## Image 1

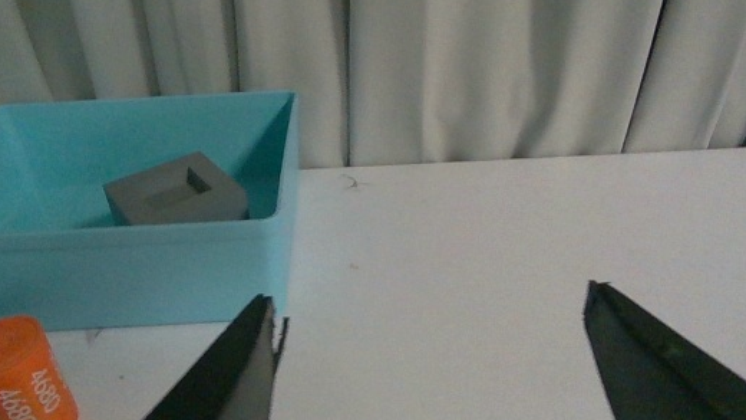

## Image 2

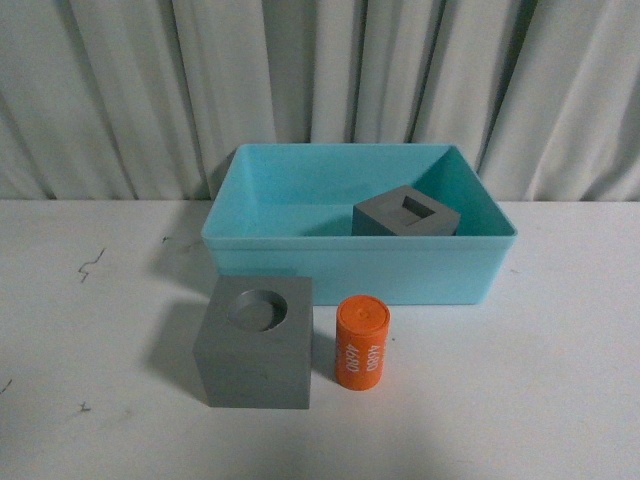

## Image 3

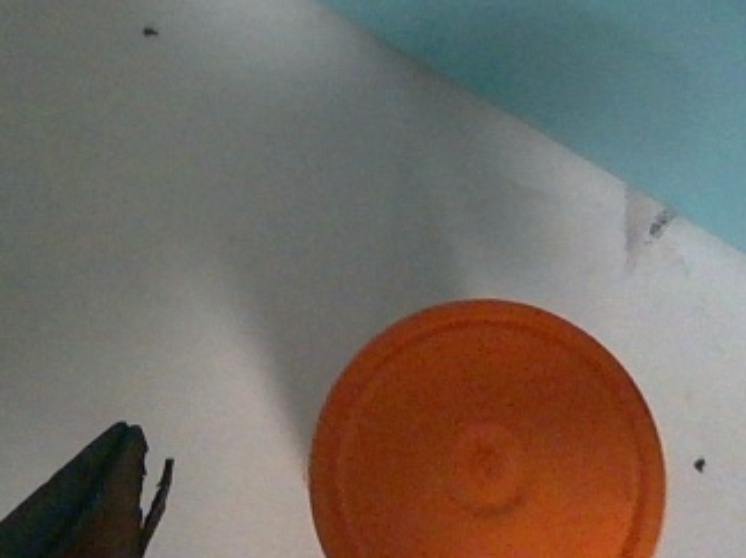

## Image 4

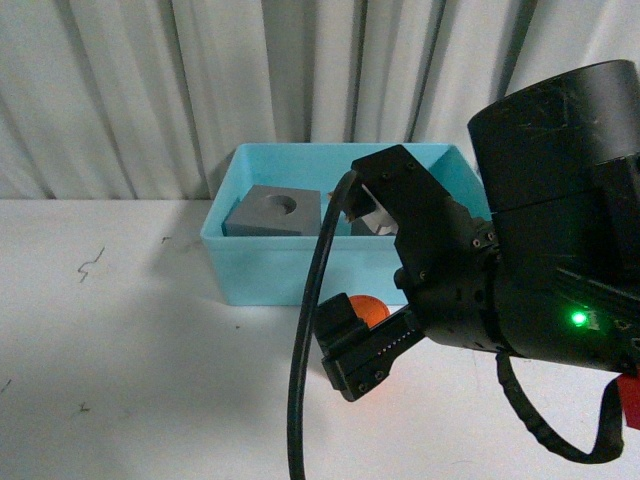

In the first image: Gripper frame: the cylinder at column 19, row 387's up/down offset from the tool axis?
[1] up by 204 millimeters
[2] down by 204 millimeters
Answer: 2
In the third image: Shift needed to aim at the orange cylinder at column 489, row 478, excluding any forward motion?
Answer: Right by 3 millimeters; down by 16 millimeters
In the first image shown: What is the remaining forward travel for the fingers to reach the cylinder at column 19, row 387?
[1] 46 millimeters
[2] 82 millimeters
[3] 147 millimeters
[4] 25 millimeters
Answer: 3
